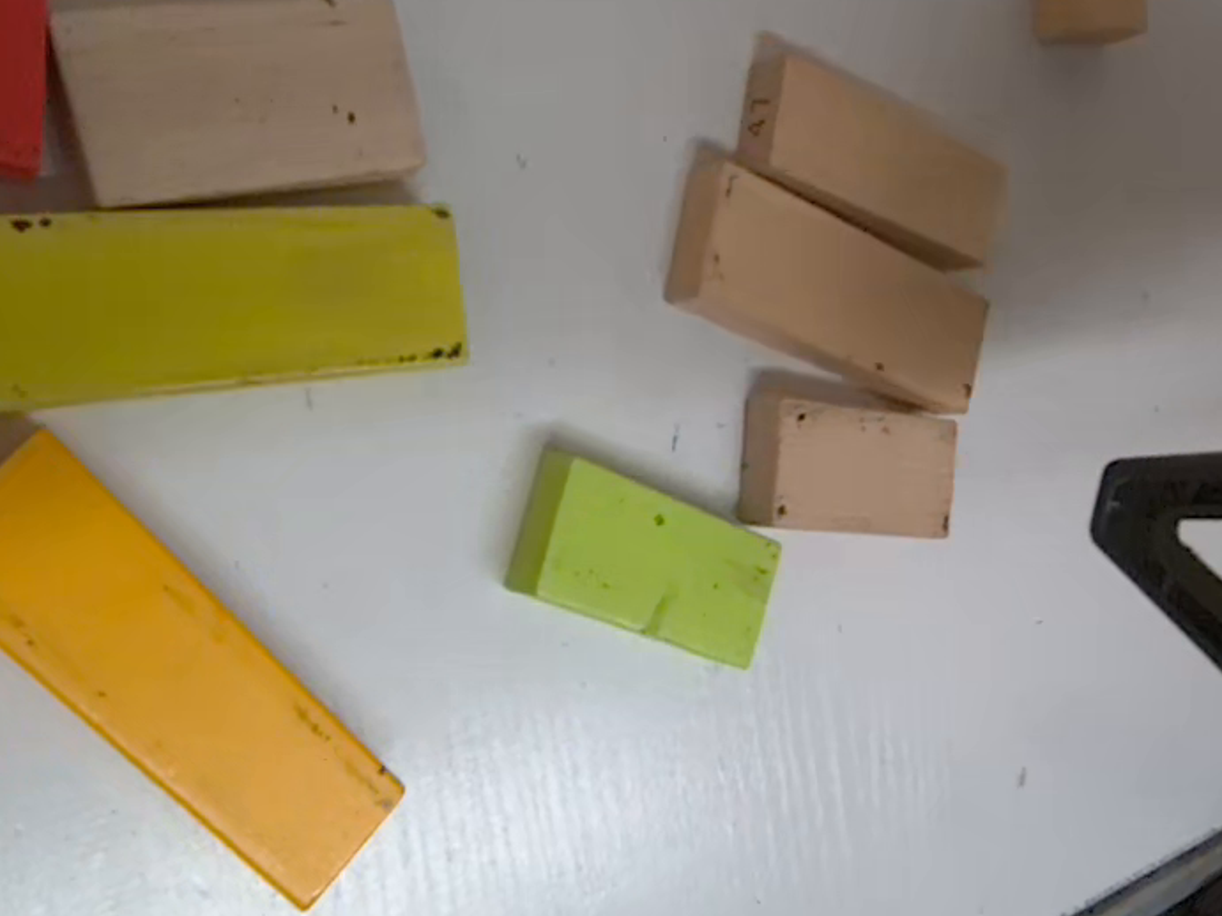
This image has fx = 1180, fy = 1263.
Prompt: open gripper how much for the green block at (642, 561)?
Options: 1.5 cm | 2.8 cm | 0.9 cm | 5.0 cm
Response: 2.8 cm

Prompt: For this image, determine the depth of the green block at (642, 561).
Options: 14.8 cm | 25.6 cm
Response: 25.6 cm

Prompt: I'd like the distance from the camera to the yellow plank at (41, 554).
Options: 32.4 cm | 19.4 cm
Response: 19.4 cm

